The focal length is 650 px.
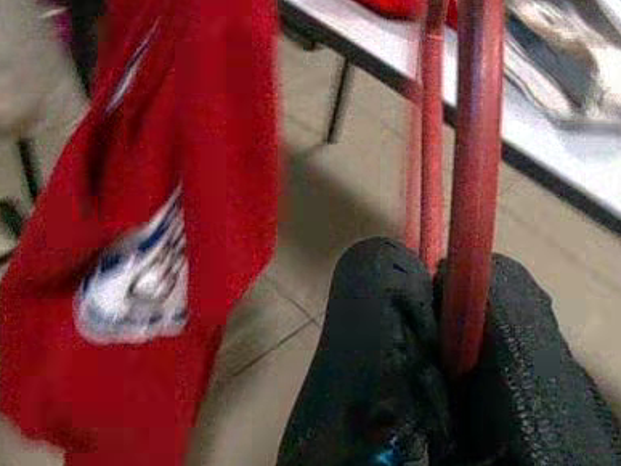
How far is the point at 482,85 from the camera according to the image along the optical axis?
63mm

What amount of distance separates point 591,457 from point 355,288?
0.03m

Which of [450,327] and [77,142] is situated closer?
[450,327]

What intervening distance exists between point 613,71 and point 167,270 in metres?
0.30

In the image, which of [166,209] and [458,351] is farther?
[166,209]

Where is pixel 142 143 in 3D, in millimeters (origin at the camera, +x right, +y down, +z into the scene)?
(-88, -47, 355)

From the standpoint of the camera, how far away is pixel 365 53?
0.43 m

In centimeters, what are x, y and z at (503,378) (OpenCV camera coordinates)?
(1.9, 1.4, 6.3)

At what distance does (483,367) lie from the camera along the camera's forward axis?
6.7cm

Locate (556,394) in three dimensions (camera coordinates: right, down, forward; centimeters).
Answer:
(2.4, 1.6, 6.1)

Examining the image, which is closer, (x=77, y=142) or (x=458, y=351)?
(x=458, y=351)

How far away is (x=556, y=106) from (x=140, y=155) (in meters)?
0.25

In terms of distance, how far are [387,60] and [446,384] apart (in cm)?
37.3

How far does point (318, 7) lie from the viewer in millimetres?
454

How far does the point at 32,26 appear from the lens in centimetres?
79.9

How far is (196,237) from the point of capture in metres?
0.39

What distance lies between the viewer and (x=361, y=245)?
0.09 metres

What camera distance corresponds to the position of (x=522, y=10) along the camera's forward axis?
0.42 meters

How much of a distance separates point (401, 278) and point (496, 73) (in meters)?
0.03

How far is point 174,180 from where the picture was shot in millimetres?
374
